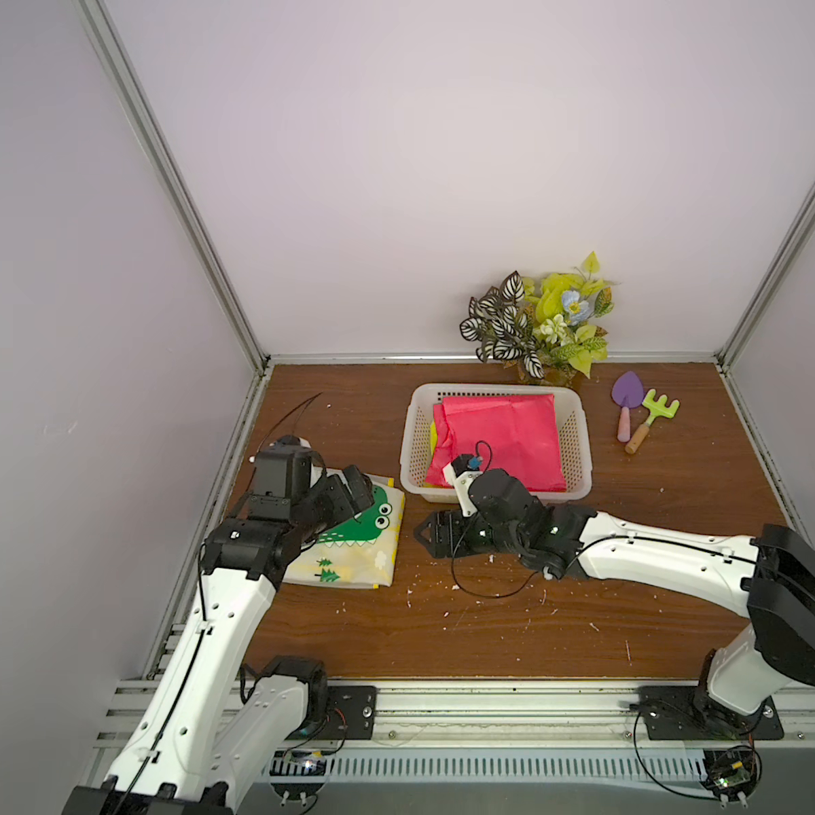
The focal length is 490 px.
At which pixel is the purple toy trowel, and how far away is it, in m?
(627, 391), 1.159 m
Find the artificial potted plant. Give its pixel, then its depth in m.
(549, 327), 0.960 m
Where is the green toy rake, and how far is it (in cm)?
(655, 406), 113.4 cm
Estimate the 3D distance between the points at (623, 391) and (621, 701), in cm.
64.2
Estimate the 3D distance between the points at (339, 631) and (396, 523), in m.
0.201
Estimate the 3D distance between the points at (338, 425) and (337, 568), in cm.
35.2
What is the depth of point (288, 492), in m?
0.573
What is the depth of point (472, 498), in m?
0.621
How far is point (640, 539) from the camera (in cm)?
53.3
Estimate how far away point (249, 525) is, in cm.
53.4
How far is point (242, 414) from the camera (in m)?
1.201
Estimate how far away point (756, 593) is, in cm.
43.5
